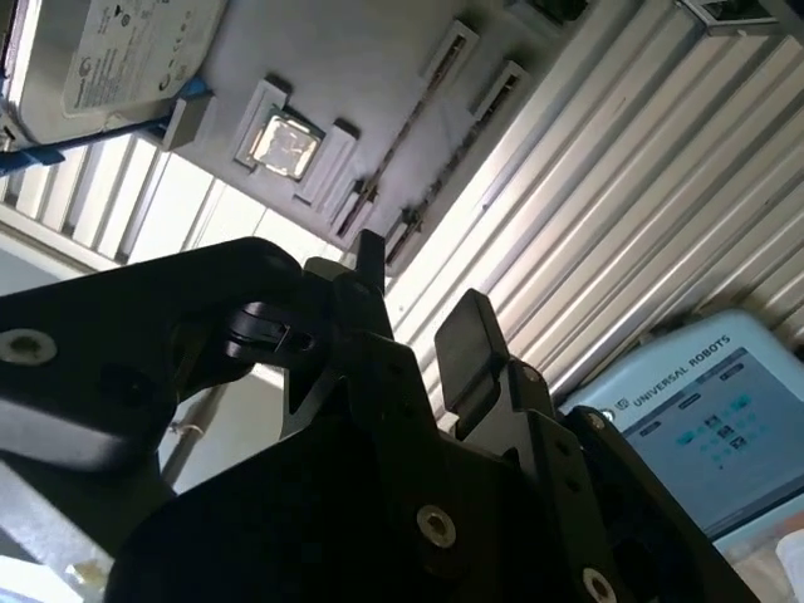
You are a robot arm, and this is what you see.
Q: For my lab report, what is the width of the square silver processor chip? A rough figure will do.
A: 0.03 metres.
